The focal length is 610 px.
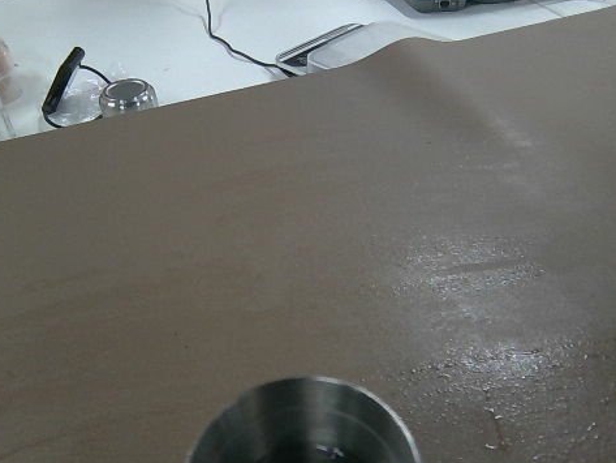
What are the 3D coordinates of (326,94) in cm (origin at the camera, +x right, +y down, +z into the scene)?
(1.4, -10.7, 47.8)

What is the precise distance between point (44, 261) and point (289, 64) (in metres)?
0.45

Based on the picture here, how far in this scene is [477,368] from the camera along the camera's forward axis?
0.899ft

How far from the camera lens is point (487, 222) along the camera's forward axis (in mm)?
351

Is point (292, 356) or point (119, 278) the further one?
point (119, 278)

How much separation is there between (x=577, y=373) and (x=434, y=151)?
18.4 centimetres

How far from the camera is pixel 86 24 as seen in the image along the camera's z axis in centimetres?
89.4

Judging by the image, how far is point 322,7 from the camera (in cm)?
89.8

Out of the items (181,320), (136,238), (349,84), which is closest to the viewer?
(181,320)

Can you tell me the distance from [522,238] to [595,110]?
0.523 ft

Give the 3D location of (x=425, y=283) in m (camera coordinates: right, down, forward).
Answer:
(0.061, 0.027, 0.316)

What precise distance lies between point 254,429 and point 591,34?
0.53 m

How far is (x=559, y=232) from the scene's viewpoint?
34.2 centimetres

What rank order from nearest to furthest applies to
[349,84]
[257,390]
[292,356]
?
[257,390] < [292,356] < [349,84]

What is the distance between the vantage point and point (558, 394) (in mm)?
262

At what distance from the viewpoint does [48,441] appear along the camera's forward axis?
0.836 ft

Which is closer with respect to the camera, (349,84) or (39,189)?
(39,189)

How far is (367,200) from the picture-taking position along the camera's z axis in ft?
1.22

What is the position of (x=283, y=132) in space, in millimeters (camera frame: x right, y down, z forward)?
(-18, -71, 437)

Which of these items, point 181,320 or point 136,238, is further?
point 136,238

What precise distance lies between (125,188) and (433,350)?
22.5 centimetres

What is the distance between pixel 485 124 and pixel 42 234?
0.995ft

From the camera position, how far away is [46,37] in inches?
33.99
